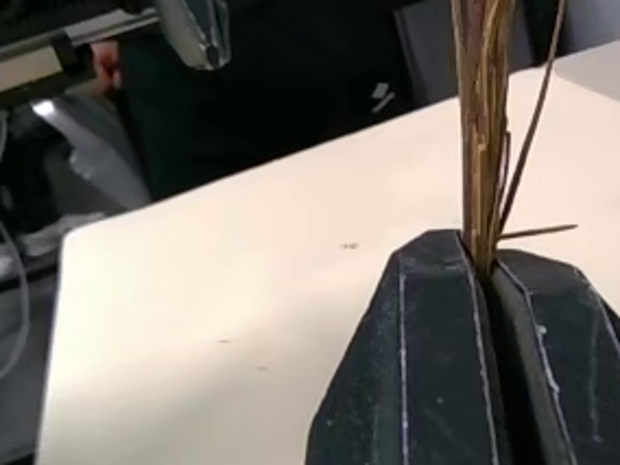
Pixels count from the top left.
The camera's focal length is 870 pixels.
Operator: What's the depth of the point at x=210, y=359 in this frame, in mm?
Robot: 441 mm
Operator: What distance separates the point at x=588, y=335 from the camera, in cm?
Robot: 7.0 cm
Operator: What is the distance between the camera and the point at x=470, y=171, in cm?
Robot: 9.2 cm
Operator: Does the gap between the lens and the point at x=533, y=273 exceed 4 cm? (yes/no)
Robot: yes
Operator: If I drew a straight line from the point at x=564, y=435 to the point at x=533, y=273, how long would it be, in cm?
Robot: 2.1 cm
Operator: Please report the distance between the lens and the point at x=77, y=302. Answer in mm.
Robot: 554 mm
